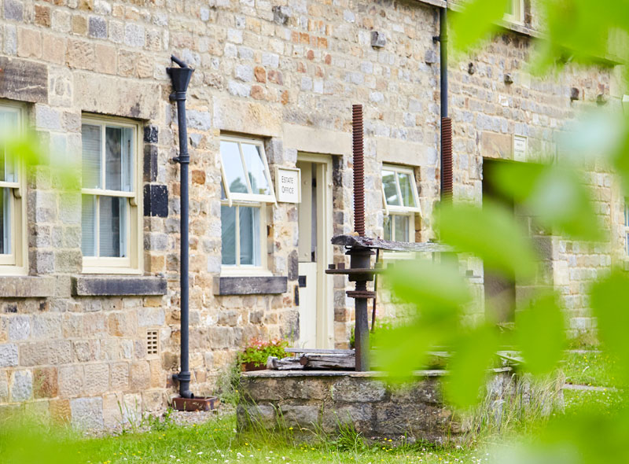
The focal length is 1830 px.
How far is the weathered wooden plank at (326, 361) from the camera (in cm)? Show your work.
Endpoints: (299, 362), (355, 362)
Actual size ~ 38.1 cm
Size in pixels = 355 - 299 = 56 px
Depth = focal length * actual size / size in pixels = 1830 * 38.1 / 56 = 1245.1 cm
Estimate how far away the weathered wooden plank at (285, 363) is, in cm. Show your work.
Endpoints: (266, 365), (303, 365)
Actual size ~ 25.8 cm
Size in pixels = 303 - 266 = 37 px
Depth = focal length * actual size / size in pixels = 1830 * 25.8 / 37 = 1276.1 cm
